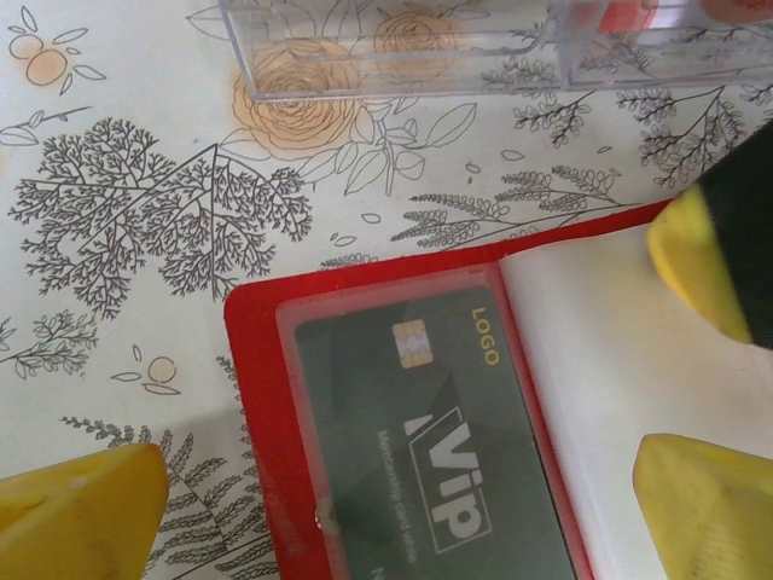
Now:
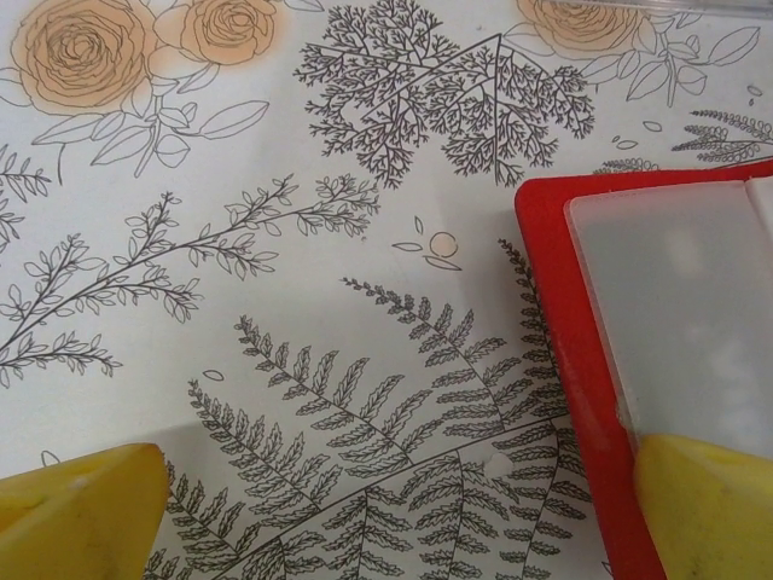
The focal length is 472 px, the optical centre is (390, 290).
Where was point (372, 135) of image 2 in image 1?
[89, 267]
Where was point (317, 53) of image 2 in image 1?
[32, 189]
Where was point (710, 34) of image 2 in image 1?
[428, 116]
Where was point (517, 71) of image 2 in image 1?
[233, 180]
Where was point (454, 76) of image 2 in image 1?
[171, 194]
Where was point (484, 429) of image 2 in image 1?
[207, 553]
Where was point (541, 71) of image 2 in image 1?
[258, 177]
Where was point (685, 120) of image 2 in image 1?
[404, 207]
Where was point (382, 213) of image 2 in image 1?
[100, 345]
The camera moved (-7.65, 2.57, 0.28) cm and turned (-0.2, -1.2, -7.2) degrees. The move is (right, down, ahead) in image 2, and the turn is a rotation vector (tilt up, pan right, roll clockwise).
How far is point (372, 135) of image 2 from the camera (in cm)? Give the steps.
Same point in image 1: (89, 267)
Lens distortion: small
Without the rotation = (89, 267) rotated by (0.2, 1.2, 7.2) degrees = (108, 229)
Parallax in x = 108 − 372 = -264 px
Pixels from centre = 108 − 390 = -282 px
Depth = (focal length × move right − pixels from centre × move ahead) / parallax = (472 × (-7.65) − (-282) × 0.28) / (-264) = (-3610.8 − (-78.96)) / (-264) = -3531.84 / (-264) = 13.4 cm
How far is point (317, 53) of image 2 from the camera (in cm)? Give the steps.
Same point in image 1: (32, 189)
Lens distortion: small
Without the rotation = (32, 189) rotated by (0.2, 1.2, 7.2) degrees = (62, 146)
Parallax in x = 62 − 317 = -255 px
Pixels from centre = 62 − 390 = -328 px
Depth = (focal length × move right − pixels from centre × move ahead) / parallax = (472 × (-7.65) − (-328) × 0.28) / (-255) = (-3610.8 − (-91.84)) / (-255) = -3518.96 / (-255) = 13.8 cm
